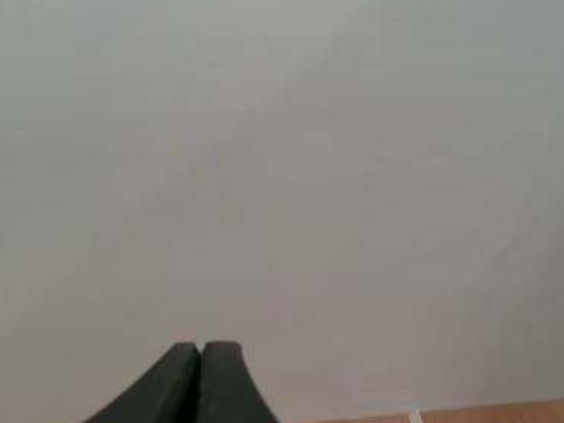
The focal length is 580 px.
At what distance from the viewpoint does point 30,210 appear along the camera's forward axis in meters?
0.48

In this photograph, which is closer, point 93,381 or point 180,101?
point 180,101

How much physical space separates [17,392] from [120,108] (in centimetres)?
31.2

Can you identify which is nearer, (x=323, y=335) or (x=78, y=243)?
(x=78, y=243)

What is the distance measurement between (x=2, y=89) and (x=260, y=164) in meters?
0.21

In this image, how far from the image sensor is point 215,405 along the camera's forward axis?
0.09 metres

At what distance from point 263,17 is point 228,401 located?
37.7 cm

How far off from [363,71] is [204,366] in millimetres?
376

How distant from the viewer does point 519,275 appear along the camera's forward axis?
543mm

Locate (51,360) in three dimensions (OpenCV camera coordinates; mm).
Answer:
(-219, 142, 548)

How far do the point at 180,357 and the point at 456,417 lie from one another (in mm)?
558

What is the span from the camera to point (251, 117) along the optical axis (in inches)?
18.05

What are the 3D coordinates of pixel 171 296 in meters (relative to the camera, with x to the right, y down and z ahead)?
(-0.100, 0.077, 0.525)

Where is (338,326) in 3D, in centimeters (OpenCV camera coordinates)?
(5.3, 10.9, 55.3)

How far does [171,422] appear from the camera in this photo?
8.3 cm

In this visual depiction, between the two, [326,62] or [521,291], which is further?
[521,291]

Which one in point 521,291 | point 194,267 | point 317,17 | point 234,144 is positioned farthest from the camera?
point 521,291

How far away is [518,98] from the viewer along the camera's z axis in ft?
1.54

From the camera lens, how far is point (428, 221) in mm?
511

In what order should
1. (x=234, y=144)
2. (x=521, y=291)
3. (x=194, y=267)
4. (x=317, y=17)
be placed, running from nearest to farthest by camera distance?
1. (x=317, y=17)
2. (x=234, y=144)
3. (x=194, y=267)
4. (x=521, y=291)

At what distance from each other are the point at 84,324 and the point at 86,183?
0.14 metres

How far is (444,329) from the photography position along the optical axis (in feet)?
1.85

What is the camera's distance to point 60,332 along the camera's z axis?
0.54m
